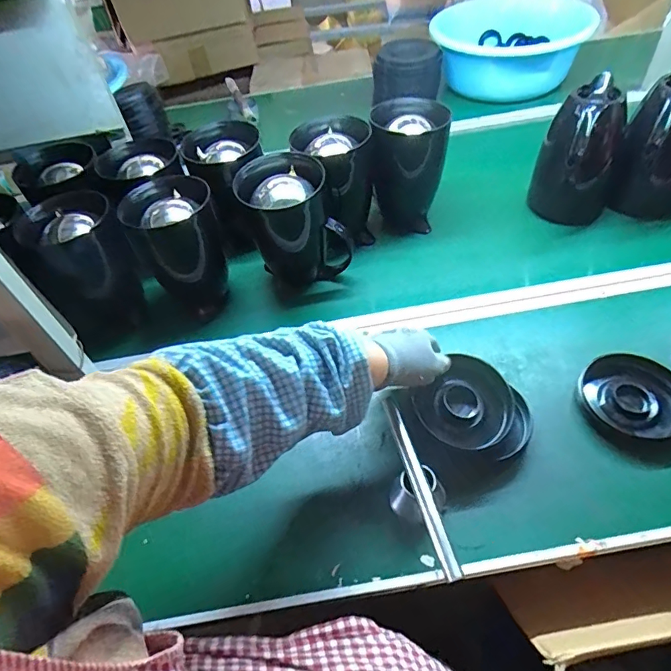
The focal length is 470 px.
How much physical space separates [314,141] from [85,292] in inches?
17.47

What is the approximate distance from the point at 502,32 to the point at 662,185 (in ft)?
2.57

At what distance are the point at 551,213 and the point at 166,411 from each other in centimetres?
78.2

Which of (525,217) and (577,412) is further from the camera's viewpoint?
(525,217)

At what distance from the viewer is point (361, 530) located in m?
0.53

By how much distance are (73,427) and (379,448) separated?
0.40 metres

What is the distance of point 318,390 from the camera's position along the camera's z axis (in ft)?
1.38

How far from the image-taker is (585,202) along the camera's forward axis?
82.6 centimetres

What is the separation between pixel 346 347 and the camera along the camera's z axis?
0.44 m

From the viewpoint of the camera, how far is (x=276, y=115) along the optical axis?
3.919 ft

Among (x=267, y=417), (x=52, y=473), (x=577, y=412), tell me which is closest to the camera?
(x=52, y=473)

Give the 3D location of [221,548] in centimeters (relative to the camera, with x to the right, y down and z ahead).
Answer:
(-12.8, 24.0, 52.8)

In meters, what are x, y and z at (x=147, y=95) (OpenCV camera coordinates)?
(-0.415, -0.530, 1.033)

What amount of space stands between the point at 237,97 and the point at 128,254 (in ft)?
2.20

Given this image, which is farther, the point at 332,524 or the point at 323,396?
the point at 332,524

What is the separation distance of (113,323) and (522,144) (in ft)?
2.87

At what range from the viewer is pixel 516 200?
0.89 metres

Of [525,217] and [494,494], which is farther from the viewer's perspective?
[525,217]

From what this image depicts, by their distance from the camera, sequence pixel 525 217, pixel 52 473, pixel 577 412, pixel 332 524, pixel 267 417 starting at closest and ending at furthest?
pixel 52 473 < pixel 267 417 < pixel 332 524 < pixel 577 412 < pixel 525 217

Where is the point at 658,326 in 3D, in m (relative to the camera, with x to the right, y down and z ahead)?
(0.460, -0.013, 0.666)

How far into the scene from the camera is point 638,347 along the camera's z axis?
653 mm

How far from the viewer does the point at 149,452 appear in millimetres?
298

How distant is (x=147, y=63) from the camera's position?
153.6 cm
